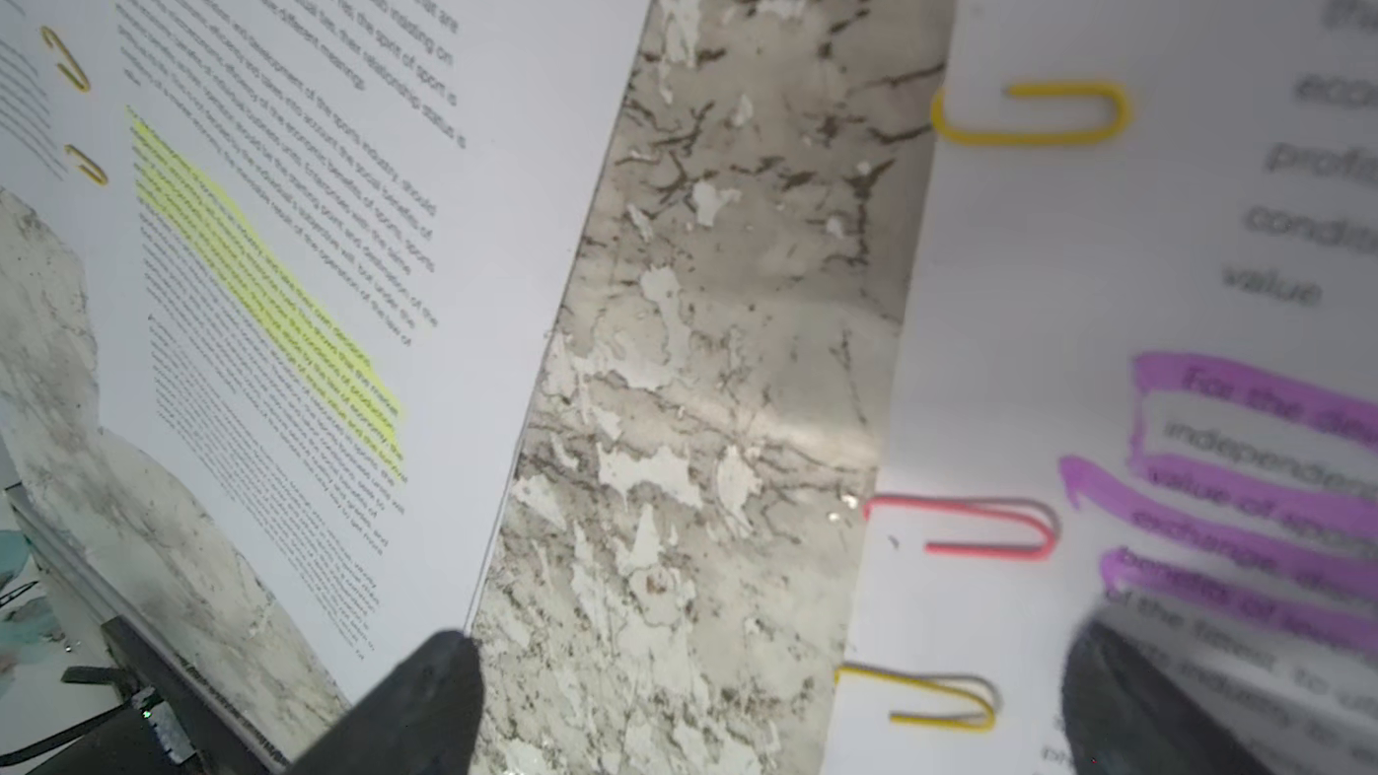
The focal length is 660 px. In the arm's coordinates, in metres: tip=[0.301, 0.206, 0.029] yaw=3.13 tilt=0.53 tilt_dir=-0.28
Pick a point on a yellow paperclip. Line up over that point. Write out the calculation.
Yellow paperclip: at (1029, 113)
Where the gripper would land: (828, 563)
Gap right in the picture: about 0.024 m
Gap up in the picture: about 0.072 m
Picture right, in the arm's axes = (cos(yaw), sin(yaw)) = (cos(3.13), sin(3.13)) = (-1.000, 0.012)
Picture up, in the arm's axes = (-sin(yaw), cos(yaw)) = (-0.012, -1.000)
Move = gap right * picture right + gap up * picture up = 0.024 * (-1.000, 0.012) + 0.072 * (-0.012, -1.000) = (-0.025, -0.072) m
New position = tip + move = (0.301, 0.206) + (-0.025, -0.072) = (0.276, 0.134) m
Length of the move = sqrt((-0.025)^2 + (-0.072)^2) = 0.076 m
Lined up to begin with (within 0.02 m)? 0.076 >= 0.02, so no
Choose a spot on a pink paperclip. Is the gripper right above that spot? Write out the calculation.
Pink paperclip: at (969, 525)
Where the gripper would land: (828, 563)
Gap right in the picture: about 0.022 m
Gap up in the picture: about 0.016 m
Picture right, in the arm's axes = (cos(yaw), sin(yaw)) = (cos(3.13), sin(3.13)) = (-1.000, 0.012)
Picture up, in the arm's axes = (-sin(yaw), cos(yaw)) = (-0.012, -1.000)
Move = gap right * picture right + gap up * picture up = 0.022 * (-1.000, 0.012) + 0.016 * (-0.012, -1.000) = (-0.022, -0.016) m
New position = tip + move = (0.301, 0.206) + (-0.022, -0.016) = (0.279, 0.190) m
Length of the move = sqrt((-0.022)^2 + (-0.016)^2) = 0.027 m
Lined up (within 0.02 m)? 0.027 >= 0.02, so no
